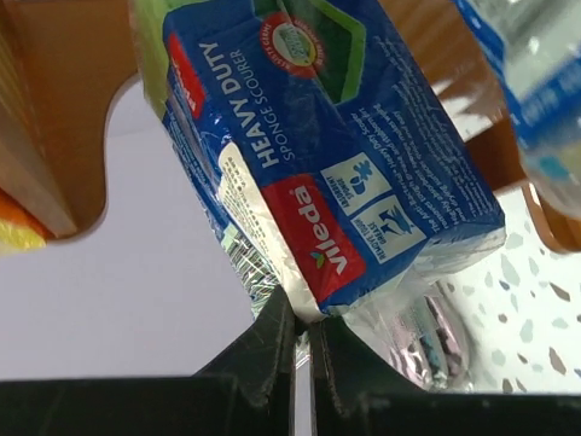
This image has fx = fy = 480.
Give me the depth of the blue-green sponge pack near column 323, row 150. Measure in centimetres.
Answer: It's roughly 12.1 centimetres from the lens.
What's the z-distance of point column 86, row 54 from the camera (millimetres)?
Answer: Depth: 217 millimetres.
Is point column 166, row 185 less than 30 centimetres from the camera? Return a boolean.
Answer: false
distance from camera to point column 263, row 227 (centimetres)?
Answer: 11.8 centimetres, roughly.
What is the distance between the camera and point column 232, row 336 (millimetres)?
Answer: Approximately 812 millimetres.
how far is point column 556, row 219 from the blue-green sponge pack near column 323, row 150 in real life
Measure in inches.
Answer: 8.3 inches or so.
